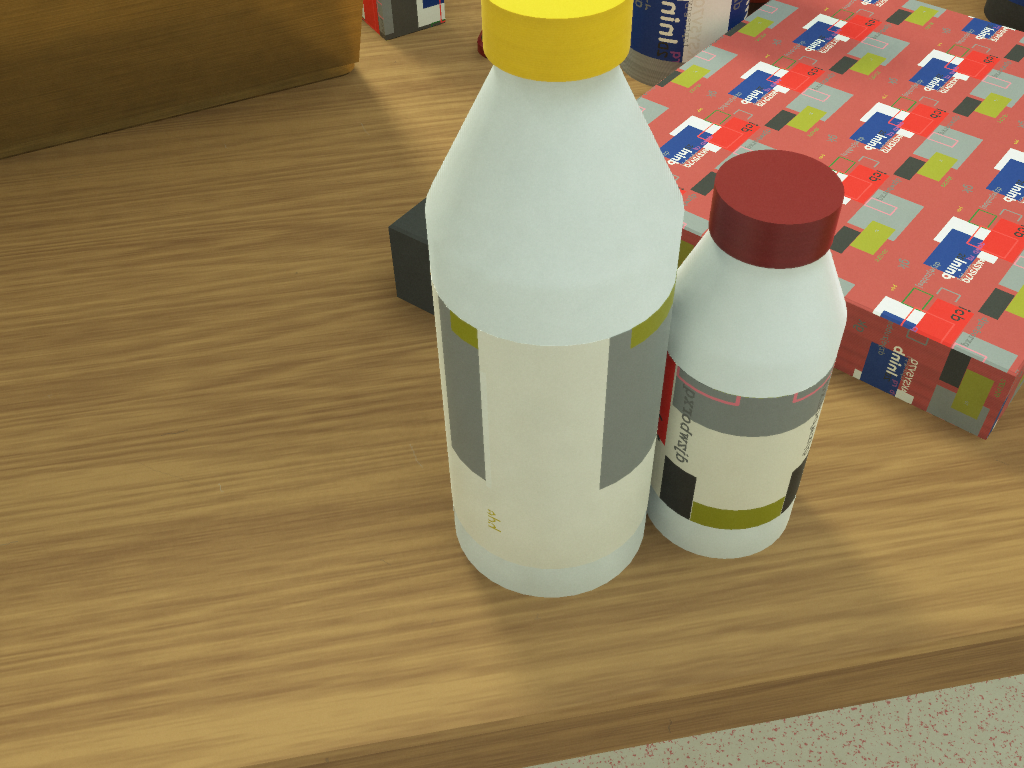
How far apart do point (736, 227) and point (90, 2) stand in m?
0.294

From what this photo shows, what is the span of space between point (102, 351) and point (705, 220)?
0.744 ft

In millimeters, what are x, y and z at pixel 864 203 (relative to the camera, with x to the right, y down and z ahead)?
(131, -67, 384)

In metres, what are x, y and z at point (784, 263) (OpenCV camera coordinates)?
(0.064, -0.028, 0.242)

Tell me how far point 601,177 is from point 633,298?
0.096 ft

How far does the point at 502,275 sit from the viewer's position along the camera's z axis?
0.725 feet

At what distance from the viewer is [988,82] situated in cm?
44.2

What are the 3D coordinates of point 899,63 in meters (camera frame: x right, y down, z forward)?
(0.170, -0.140, 0.454)

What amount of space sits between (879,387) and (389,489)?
17.2 centimetres

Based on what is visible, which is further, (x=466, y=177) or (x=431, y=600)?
(x=431, y=600)

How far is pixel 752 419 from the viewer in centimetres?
26.9

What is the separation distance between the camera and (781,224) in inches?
9.22

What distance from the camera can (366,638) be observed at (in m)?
0.298

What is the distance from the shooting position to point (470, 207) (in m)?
0.221

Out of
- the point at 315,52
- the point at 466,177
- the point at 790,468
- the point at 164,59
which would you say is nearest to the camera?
the point at 466,177

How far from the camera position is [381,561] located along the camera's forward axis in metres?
0.316

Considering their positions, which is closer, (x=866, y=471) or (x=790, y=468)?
(x=790, y=468)

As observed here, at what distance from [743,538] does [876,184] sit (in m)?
0.163

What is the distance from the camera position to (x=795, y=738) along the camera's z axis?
1.148m

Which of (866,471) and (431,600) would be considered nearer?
(431,600)

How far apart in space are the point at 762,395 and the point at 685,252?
0.131 metres

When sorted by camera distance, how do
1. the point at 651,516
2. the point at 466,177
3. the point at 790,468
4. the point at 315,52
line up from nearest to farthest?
1. the point at 466,177
2. the point at 790,468
3. the point at 651,516
4. the point at 315,52

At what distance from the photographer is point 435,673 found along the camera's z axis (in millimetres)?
290
